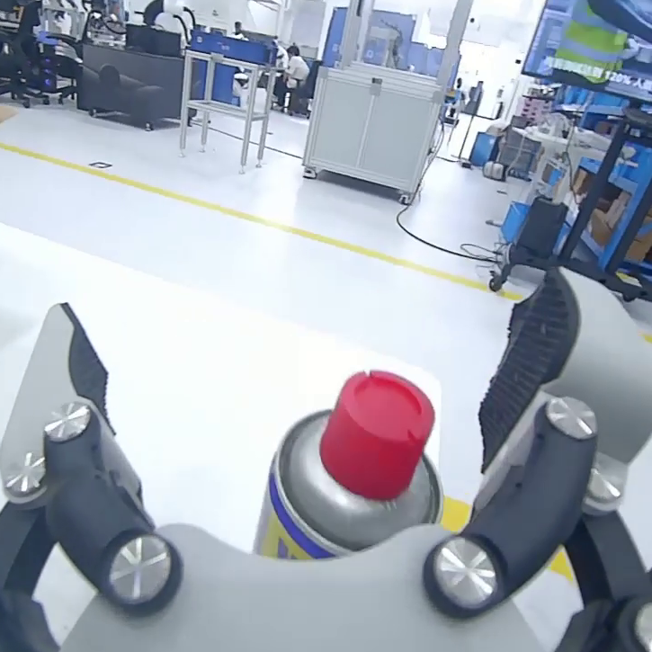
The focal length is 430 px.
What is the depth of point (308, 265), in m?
2.03
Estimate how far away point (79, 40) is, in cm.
397.4
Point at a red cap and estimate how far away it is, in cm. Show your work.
Pixel: (378, 430)
Endpoints: (352, 493), (400, 376)
Size in the image = √((400 − 352)² + (493 − 376)²) = 126 px
Real size ≈ 4.3 cm
Distance = focal length × real size / size in the image = 430 × 4.3 / 126 = 14.7 cm
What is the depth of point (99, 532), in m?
0.07
